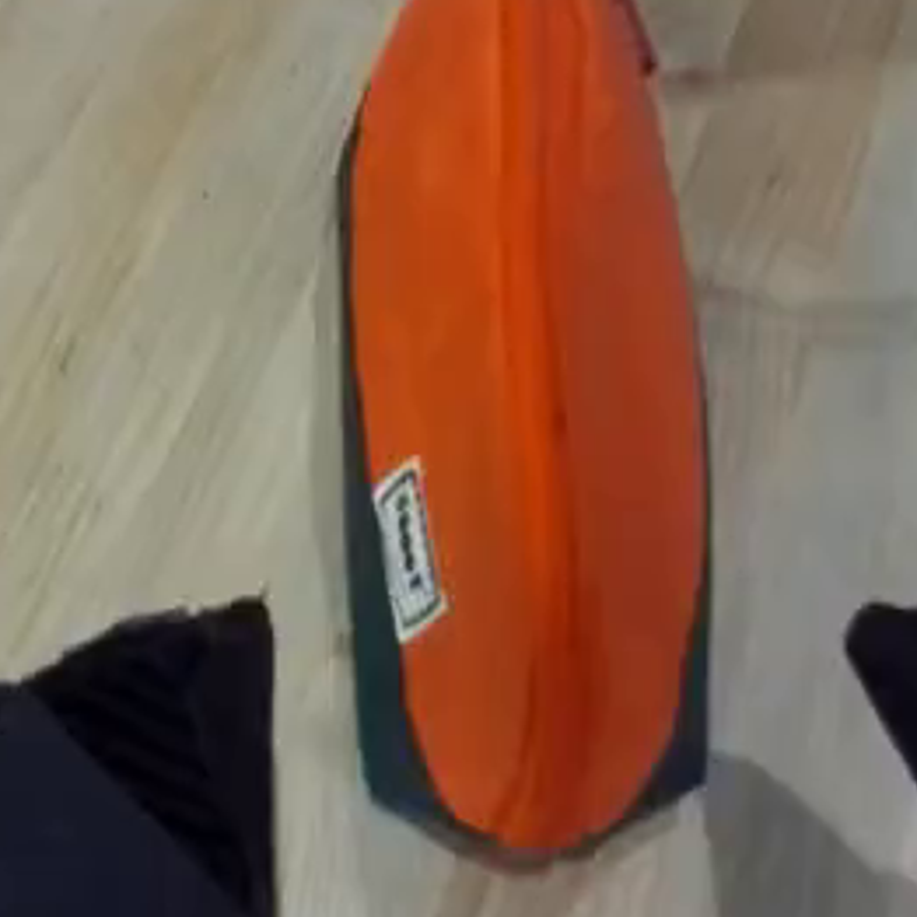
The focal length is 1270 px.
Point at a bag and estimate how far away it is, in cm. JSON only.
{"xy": [523, 404], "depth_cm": 23.3}
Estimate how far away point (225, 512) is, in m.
0.333
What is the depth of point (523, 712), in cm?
23.8
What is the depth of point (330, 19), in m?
0.407
